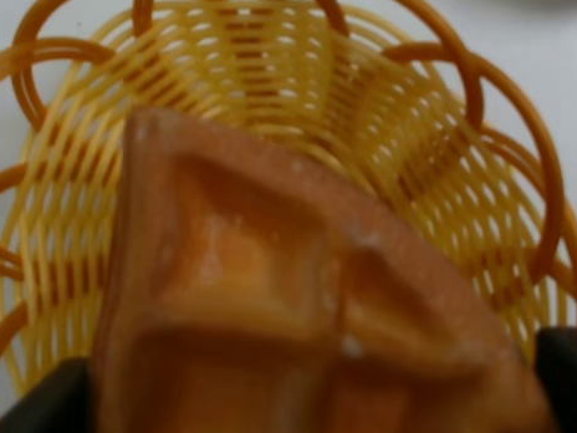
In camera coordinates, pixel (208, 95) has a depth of 14 cm.
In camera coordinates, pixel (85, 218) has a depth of 14 cm.
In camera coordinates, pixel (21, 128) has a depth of 16 cm.
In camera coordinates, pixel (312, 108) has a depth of 14 cm.
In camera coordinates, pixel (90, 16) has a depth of 16 cm.
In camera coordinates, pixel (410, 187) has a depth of 14 cm.
